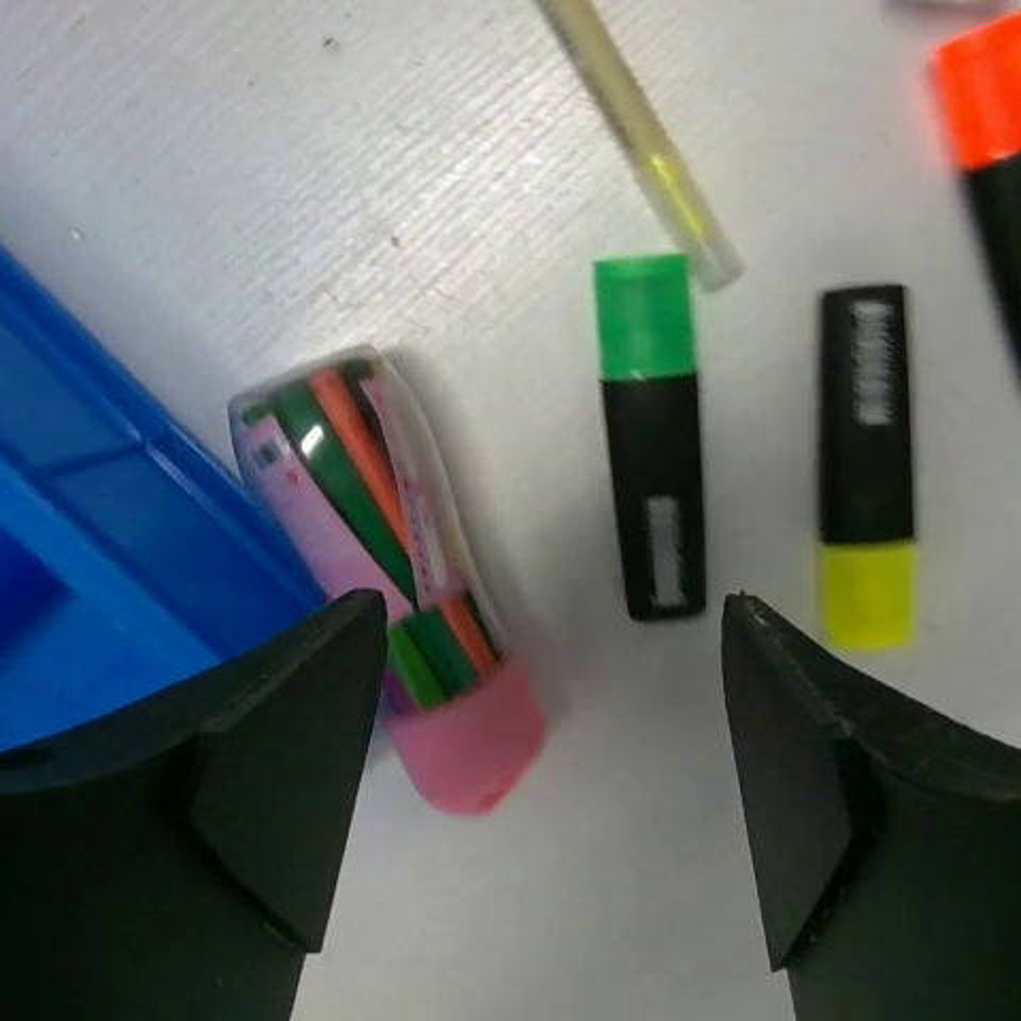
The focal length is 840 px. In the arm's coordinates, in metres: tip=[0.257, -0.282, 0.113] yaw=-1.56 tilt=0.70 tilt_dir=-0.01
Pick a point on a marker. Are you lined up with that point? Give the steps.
Marker: at (649, 383)
Spot straight below the gripper: (557, 510)
Error right in the image ≈ 0.025 m
Error up in the image ≈ 0.038 m
Image right, in the arm's axes = (cos(yaw), sin(yaw)) = (cos(-1.56), sin(-1.56)) = (0.011, -1.000)
Image up, in the arm's axes = (-sin(yaw), cos(yaw)) = (1.000, 0.011)
Move = error right * image right + error up * image up = 0.025 * (0.011, -1.000) + 0.038 * (1.000, 0.011) = (0.038, -0.025) m
Target = tip + move = (0.257, -0.282) + (0.038, -0.025) = (0.295, -0.307) m
Distance to move = sqrt(0.038^2 + (-0.025)^2) = 0.045 m
Lined up (within 0.02 m)? 0.045 >= 0.02, so no
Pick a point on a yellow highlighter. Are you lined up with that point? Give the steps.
Yellow highlighter: at (664, 175)
Spot straight below the gripper: (557, 510)
Error right in the image ≈ 0.030 m
Error up in the image ≈ 0.094 m
Image right, in the arm's axes = (cos(yaw), sin(yaw)) = (cos(-1.56), sin(-1.56)) = (0.011, -1.000)
Image up, in the arm's axes = (-sin(yaw), cos(yaw)) = (1.000, 0.011)
Move = error right * image right + error up * image up = 0.030 * (0.011, -1.000) + 0.094 * (1.000, 0.011) = (0.094, -0.029) m
Target = tip + move = (0.257, -0.282) + (0.094, -0.029) = (0.351, -0.311) m
Distance to move = sqrt(0.094^2 + (-0.029)^2) = 0.098 m
Lined up (within 0.02 m)? 0.098 >= 0.02, so no
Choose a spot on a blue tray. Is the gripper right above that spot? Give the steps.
Blue tray: at (96, 564)
Spot straight below the gripper: (557, 510)
Error right in the image ≈ -0.101 m
Error up in the image ≈ 0.000 m
Image right, in the arm's axes = (cos(yaw), sin(yaw)) = (cos(-1.56), sin(-1.56)) = (0.011, -1.000)
Image up, in the arm's axes = (-sin(yaw), cos(yaw)) = (1.000, 0.011)
Move = error right * image right + error up * image up = -0.101 * (0.011, -1.000) + 0.000 * (1.000, 0.011) = (-0.001, 0.101) m
Target = tip + move = (0.257, -0.282) + (-0.001, 0.101) = (0.256, -0.181) m
Distance to move = sqrt((-0.001)^2 + 0.101^2) = 0.101 m
Lined up (within 0.02 m)? 0.101 >= 0.02, so no
